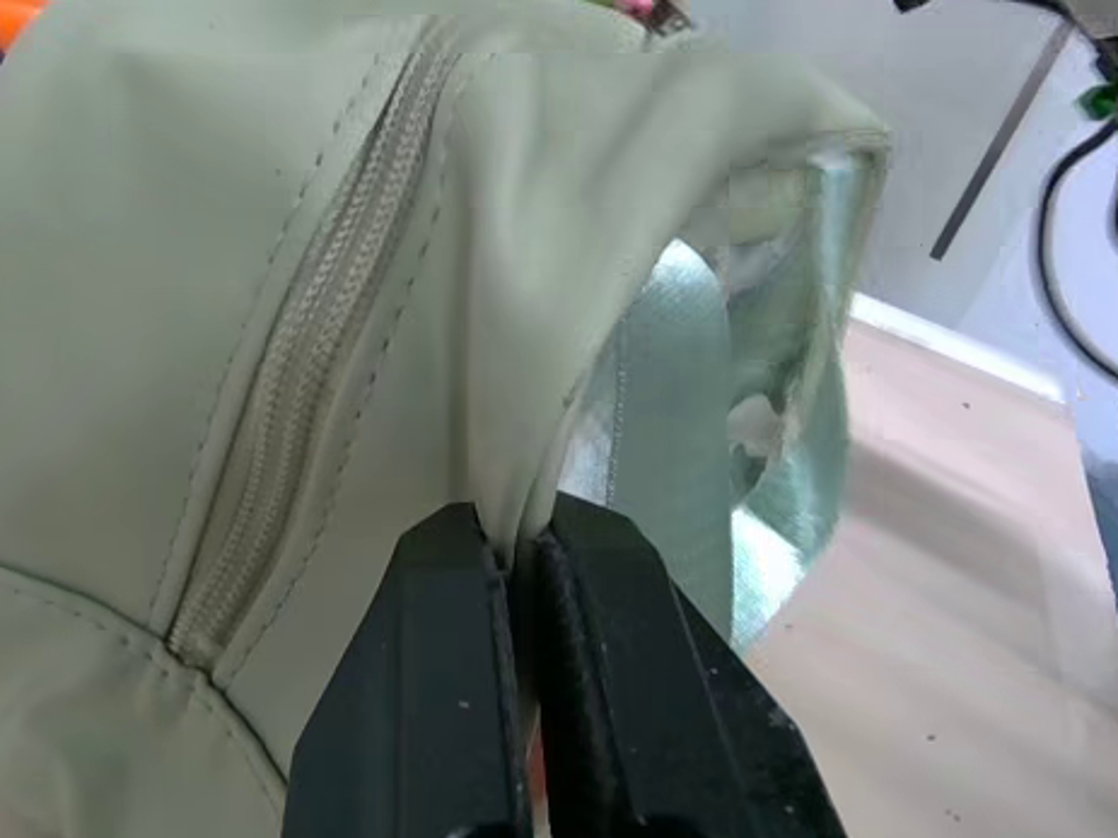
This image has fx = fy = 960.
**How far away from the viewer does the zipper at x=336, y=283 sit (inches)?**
4.4 inches

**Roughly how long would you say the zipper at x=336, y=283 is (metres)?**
0.088 metres

